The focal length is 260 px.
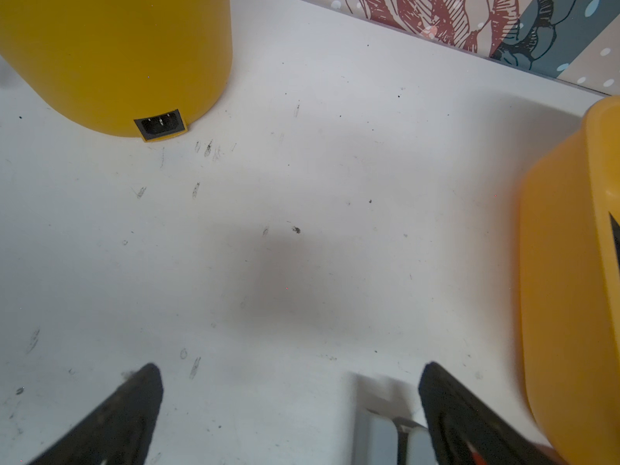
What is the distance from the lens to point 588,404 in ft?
0.462

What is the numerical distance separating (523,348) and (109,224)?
309 millimetres

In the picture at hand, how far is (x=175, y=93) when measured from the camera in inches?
6.89

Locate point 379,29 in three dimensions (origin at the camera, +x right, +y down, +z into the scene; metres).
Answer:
(0.078, -0.217, 0.300)

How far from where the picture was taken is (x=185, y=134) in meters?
0.211

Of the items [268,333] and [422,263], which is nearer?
[268,333]

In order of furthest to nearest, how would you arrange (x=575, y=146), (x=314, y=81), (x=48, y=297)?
(x=314, y=81) → (x=575, y=146) → (x=48, y=297)

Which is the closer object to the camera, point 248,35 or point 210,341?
point 210,341

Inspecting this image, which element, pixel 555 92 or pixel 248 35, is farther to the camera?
pixel 555 92

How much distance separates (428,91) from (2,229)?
37.7cm

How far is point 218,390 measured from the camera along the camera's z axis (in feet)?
0.517

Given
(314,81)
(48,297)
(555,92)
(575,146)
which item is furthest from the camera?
(555,92)

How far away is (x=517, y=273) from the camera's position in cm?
22.3

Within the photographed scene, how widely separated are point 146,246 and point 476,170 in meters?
0.286

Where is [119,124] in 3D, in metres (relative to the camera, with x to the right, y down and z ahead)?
(-0.139, -0.074, 0.179)

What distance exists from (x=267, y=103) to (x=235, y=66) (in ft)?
0.169

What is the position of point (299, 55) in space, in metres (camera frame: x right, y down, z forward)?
(-0.012, -0.171, 0.265)

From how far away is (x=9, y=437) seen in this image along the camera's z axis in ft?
0.429

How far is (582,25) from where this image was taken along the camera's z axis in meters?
0.310

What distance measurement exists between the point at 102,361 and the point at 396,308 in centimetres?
19.4

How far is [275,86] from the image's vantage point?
0.246m

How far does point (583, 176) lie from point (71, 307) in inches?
12.95

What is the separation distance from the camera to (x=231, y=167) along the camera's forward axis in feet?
0.684
